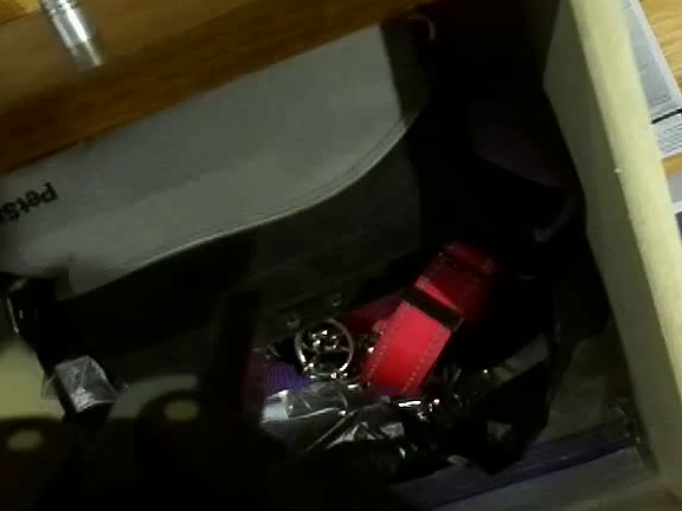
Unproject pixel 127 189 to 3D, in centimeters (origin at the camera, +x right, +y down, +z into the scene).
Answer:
(-7.8, -2.4, 31.5)

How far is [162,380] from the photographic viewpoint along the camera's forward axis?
1.380 ft

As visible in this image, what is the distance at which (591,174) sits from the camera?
30.8 centimetres

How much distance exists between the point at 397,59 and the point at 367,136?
31 millimetres

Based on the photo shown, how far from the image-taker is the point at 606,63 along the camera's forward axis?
0.761 feet

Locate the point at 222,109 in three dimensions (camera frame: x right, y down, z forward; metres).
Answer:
(-0.042, -0.052, 0.303)

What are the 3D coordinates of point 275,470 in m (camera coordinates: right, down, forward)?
(-0.007, 0.023, 0.095)

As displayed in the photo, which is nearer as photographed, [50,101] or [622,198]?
[50,101]

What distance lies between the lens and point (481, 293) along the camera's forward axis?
0.40 m

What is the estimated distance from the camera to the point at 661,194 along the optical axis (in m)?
0.25

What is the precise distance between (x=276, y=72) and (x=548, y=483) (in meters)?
0.27

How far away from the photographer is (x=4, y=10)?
1.18 m

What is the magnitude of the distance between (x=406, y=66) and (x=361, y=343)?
6.20 inches

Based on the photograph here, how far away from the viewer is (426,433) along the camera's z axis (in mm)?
444

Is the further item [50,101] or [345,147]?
[345,147]

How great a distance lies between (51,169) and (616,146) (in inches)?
7.70

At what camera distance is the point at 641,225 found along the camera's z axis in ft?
0.84

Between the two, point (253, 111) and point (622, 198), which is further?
point (253, 111)

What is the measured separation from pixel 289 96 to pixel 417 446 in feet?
0.71

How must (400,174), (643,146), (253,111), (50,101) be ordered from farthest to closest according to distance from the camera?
(400,174)
(253,111)
(643,146)
(50,101)

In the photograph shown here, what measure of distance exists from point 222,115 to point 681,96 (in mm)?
1106

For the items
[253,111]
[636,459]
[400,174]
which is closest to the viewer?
[253,111]

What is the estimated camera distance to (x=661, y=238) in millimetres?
257
